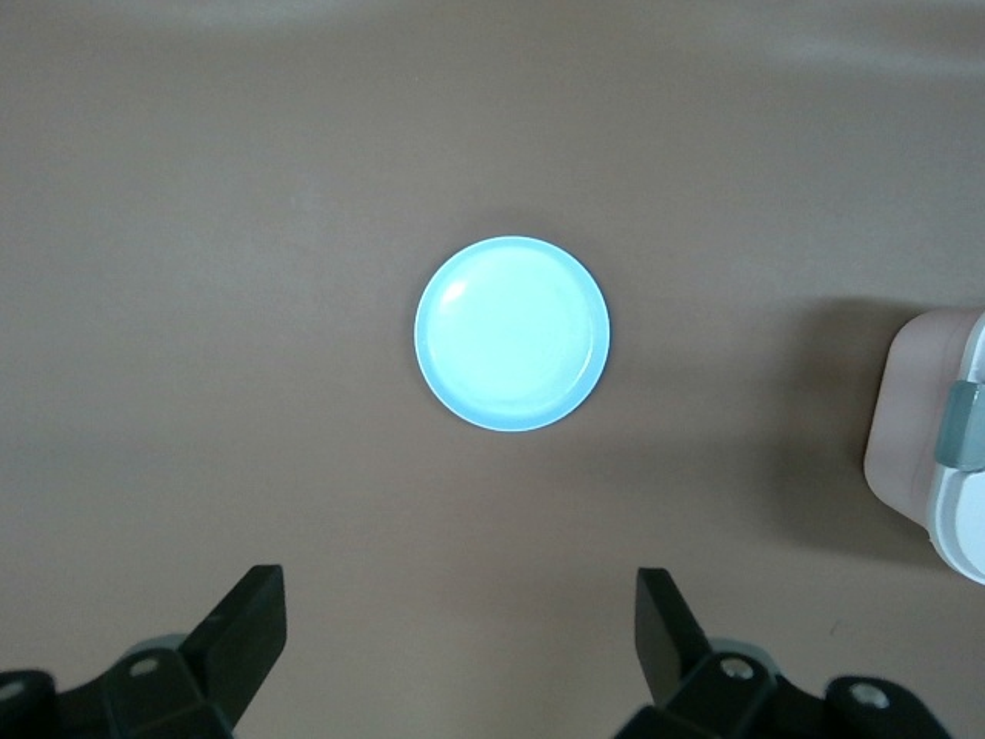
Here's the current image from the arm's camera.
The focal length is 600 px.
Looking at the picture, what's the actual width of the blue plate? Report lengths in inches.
7.4 inches
